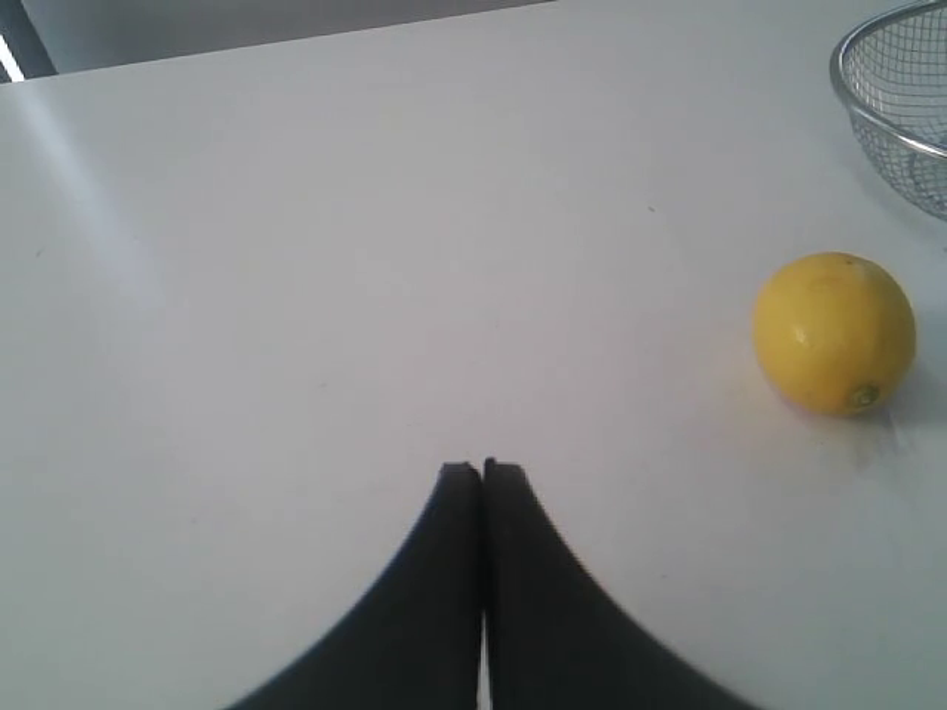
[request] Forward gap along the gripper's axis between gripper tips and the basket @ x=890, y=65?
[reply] Still 13.0 inches.
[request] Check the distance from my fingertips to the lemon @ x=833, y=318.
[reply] roughly 7.3 inches
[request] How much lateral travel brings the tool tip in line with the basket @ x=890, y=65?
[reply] I'd say 9.0 inches right.
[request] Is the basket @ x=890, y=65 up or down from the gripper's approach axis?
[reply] Go up.
